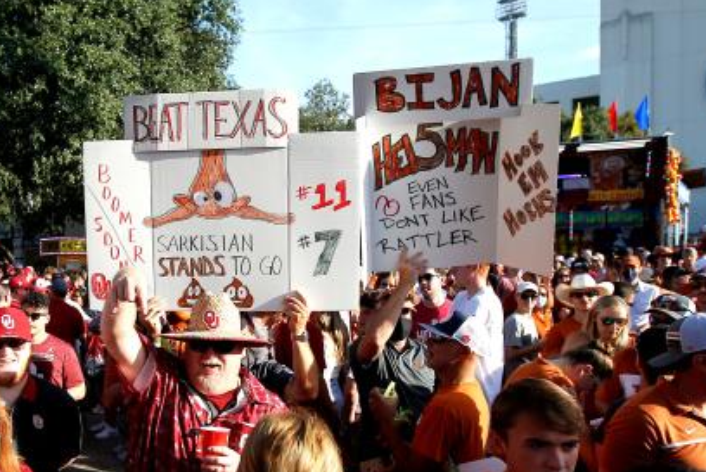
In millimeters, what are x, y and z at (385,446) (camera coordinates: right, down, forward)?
(179, 1183, 4196)

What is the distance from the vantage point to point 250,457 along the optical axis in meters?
2.17

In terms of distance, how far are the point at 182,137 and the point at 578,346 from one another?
2782mm

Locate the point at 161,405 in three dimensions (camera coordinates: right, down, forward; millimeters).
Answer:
(-690, 612, 2697)

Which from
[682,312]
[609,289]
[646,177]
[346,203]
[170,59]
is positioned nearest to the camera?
[346,203]

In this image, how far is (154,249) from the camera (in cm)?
381

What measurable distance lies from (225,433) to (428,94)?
2.11m

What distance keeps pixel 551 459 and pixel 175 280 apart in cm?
215

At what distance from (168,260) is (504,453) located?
1.98 meters

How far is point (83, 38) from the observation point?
16.6 meters

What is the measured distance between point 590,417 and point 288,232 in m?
1.99

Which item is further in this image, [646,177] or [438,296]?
[646,177]

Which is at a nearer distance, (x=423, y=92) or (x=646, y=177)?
(x=423, y=92)

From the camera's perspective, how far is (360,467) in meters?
4.27

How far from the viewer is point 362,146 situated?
3.84 metres

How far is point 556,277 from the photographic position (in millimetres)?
10081

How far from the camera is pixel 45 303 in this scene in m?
5.29

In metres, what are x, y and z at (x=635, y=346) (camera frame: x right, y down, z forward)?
(1.54, 0.61, 4.14)

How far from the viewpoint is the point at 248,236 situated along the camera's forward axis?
12.3 feet

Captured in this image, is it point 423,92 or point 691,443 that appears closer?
point 691,443

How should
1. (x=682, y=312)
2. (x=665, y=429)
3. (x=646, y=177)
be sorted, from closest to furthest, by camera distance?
(x=665, y=429) < (x=682, y=312) < (x=646, y=177)

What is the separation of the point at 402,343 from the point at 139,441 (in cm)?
221

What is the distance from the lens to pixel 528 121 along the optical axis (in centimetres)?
384
